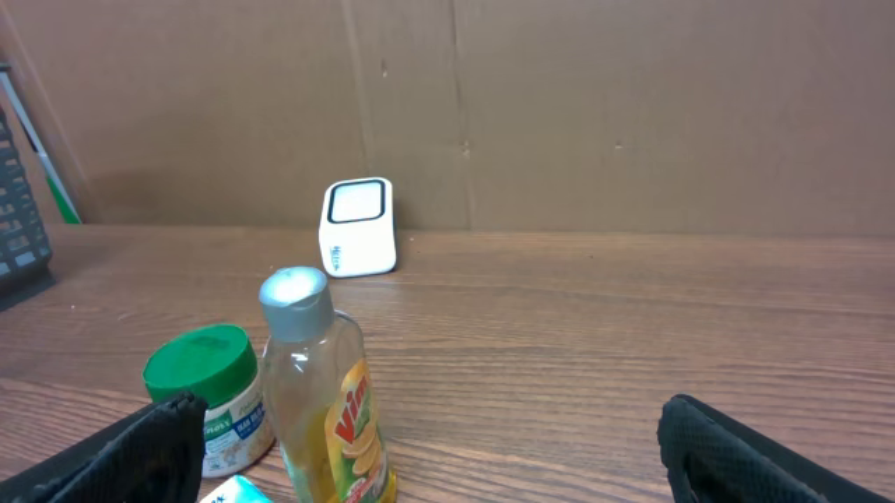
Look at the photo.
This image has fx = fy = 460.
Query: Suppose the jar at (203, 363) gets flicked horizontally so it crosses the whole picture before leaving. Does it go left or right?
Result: right
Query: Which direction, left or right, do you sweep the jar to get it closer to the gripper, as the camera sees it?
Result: right
